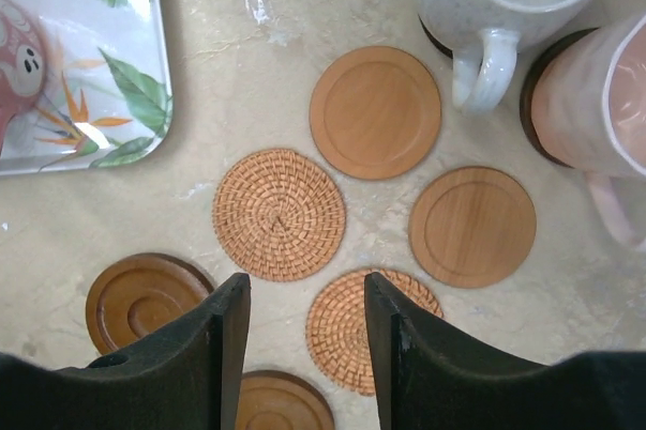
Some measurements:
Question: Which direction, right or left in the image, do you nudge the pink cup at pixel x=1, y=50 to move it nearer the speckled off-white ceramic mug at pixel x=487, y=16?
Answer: right

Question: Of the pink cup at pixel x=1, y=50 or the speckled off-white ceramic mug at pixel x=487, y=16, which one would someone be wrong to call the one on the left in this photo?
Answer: the speckled off-white ceramic mug

